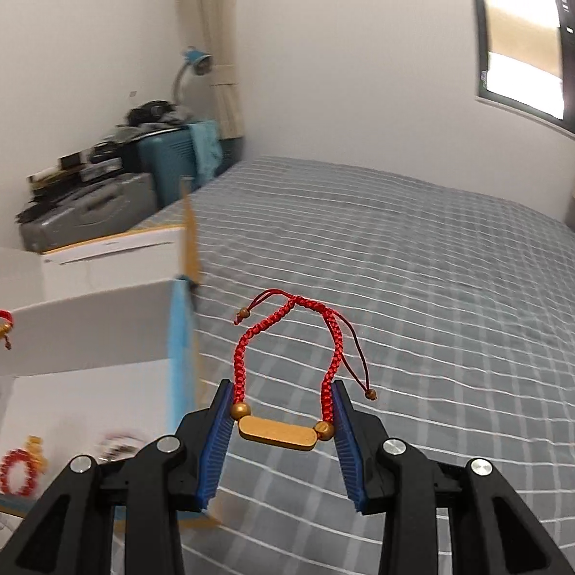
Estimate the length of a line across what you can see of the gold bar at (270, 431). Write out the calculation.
Real span ≈ 2.9 cm
Endpoints: (238, 425), (316, 441)
Span in pixels = √((316 − 238)² + (441 − 425)²) = 80 px
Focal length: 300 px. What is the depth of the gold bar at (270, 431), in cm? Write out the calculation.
Distance from the camera = focal length × real span ÷ span in pixels = 300 × 2.9 ÷ 80 = 10.9 cm
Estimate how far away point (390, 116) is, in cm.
88.8
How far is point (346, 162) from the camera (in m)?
1.070
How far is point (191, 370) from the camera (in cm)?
27.7
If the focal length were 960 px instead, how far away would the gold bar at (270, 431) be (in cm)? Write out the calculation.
Distance from the camera = focal length × real span ÷ span in pixels = 960 × 2.9 ÷ 80 = 34.8 cm
